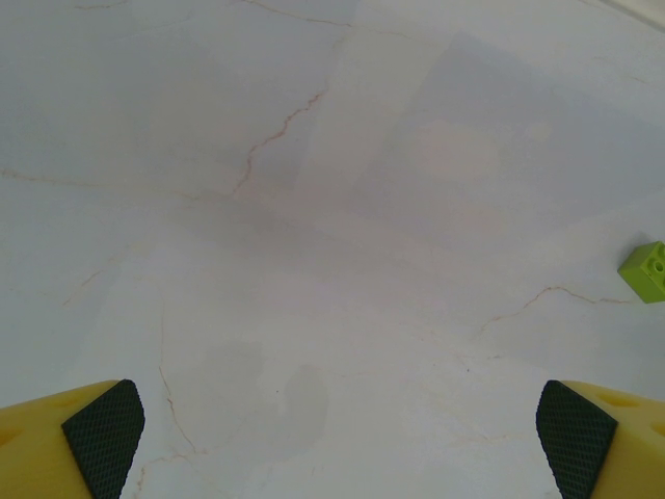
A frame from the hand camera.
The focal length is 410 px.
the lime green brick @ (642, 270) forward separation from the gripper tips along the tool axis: 18 cm
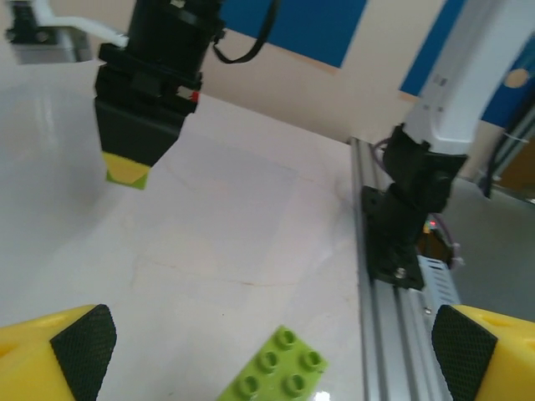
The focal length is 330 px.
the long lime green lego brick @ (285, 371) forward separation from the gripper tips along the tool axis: 4 cm
